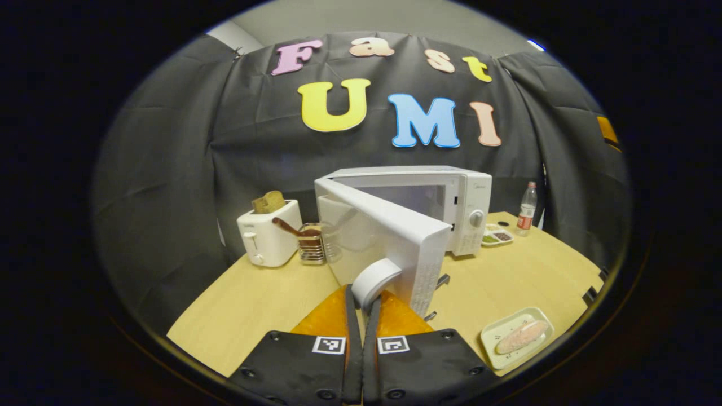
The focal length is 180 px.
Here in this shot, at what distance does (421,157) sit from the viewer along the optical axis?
800 mm

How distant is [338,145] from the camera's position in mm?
762

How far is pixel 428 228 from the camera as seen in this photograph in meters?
0.114

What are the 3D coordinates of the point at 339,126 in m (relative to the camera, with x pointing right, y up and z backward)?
(-0.093, 0.409, -0.742)

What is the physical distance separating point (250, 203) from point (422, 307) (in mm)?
883

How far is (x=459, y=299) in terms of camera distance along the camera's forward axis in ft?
0.975

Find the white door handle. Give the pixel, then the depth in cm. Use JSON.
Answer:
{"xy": [374, 280], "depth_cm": 12.0}

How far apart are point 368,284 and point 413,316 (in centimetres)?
4.4

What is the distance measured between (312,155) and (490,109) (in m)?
1.076

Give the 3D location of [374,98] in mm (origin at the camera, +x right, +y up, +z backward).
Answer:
(66, 586, -720)

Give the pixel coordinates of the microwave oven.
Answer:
[419, 206]

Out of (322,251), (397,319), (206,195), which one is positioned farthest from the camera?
(206,195)

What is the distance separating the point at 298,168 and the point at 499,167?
108.2 centimetres

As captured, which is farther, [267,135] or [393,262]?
[267,135]

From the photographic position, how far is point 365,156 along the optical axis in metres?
0.788

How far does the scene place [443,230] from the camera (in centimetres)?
11.0

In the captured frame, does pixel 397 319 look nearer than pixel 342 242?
Yes

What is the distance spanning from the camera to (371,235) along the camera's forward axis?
6.35 inches

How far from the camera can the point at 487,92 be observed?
27.17 inches
